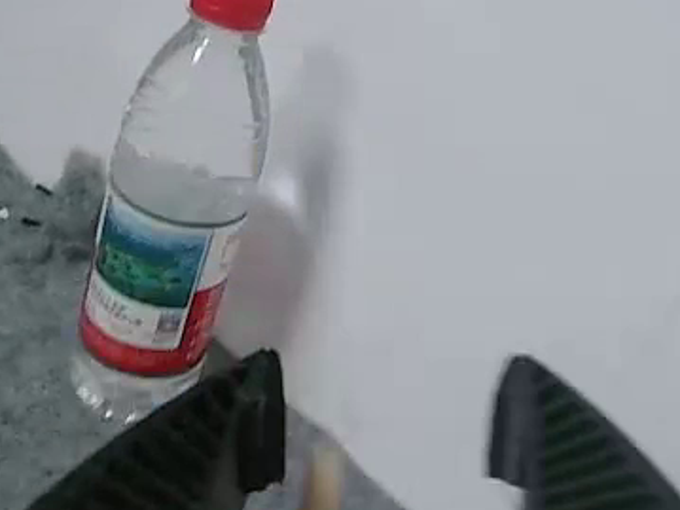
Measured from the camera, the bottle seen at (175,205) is 330 mm away.
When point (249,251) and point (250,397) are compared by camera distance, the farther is point (249,251).
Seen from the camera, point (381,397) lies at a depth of 419 mm.
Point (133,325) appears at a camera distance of 362 mm.
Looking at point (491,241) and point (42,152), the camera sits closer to point (491,241).
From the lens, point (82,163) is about 493 mm away.
